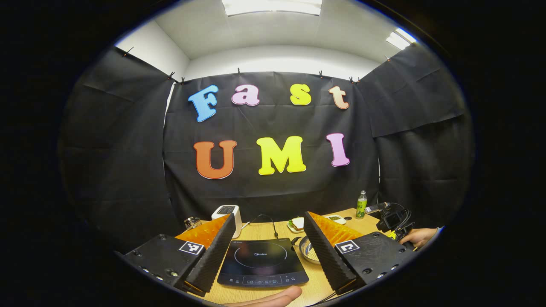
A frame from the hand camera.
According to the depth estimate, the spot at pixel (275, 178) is 922 mm from the camera.
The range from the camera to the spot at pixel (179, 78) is 963 mm.
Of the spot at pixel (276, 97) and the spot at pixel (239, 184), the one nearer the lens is the spot at pixel (239, 184).
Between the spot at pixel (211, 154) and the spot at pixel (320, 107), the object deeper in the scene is the spot at pixel (320, 107).
